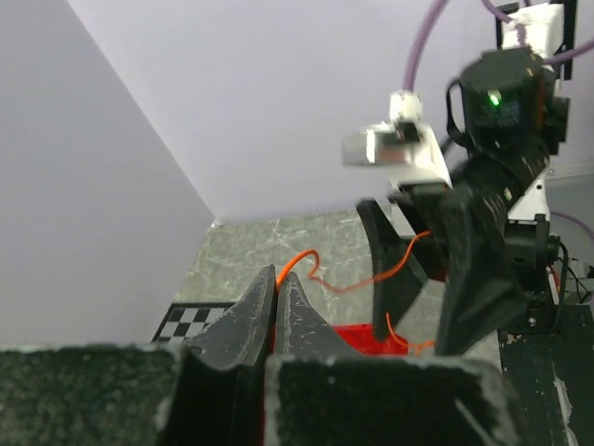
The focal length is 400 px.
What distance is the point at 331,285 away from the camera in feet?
2.66

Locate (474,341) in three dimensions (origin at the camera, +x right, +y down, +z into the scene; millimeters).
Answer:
(126, 84, 281)

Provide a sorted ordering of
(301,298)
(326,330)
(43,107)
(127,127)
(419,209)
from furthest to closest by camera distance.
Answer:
(127,127), (43,107), (419,209), (301,298), (326,330)

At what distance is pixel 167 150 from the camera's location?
1011 mm

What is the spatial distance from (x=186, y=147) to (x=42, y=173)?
13.96 inches

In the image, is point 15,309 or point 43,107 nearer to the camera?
point 15,309

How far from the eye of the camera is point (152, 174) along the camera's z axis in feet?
3.15

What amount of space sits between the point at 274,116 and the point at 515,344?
631 millimetres

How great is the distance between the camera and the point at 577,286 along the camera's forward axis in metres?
0.61

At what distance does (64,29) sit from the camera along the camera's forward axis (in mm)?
782

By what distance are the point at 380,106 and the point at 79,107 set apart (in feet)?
1.98

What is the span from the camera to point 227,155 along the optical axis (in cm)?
99.0

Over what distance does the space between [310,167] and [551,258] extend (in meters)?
0.55

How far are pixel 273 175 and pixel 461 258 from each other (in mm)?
761

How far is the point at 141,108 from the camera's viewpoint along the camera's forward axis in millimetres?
944

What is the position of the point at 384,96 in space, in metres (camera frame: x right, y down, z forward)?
(0.173, -0.249, 0.793)

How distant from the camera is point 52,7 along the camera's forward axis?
765mm

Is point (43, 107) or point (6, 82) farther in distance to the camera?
point (43, 107)

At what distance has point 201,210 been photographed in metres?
1.11

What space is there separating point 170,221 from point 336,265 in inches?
17.12

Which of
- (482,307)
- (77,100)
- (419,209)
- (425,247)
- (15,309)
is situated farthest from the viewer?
(77,100)

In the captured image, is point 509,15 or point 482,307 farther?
point 509,15

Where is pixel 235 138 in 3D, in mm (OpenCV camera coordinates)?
(-144, -198, 947)
